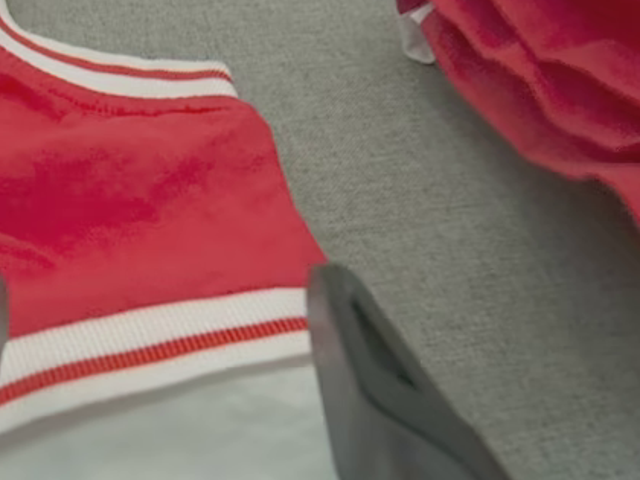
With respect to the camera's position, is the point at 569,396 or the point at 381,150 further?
the point at 381,150

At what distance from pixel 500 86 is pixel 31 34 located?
136mm

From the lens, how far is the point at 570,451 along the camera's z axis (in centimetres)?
15.4

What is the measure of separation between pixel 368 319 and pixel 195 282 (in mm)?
54

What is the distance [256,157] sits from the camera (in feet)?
0.575

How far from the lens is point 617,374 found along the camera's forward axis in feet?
0.551

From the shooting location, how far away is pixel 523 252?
0.186 meters

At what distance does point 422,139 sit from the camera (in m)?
0.208

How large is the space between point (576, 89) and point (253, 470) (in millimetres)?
102

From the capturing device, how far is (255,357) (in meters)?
0.129

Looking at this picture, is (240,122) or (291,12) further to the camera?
(291,12)

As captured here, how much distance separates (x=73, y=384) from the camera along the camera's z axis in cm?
11.6

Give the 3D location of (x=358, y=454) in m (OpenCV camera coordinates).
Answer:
(0.004, 0.024, 0.088)

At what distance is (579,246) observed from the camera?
189mm

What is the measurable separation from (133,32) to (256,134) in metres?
0.076

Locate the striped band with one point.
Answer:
(153, 348)

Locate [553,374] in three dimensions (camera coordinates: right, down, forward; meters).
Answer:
(0.044, 0.026, 0.164)

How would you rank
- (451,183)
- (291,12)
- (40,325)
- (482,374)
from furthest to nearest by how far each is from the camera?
(291,12), (451,183), (482,374), (40,325)
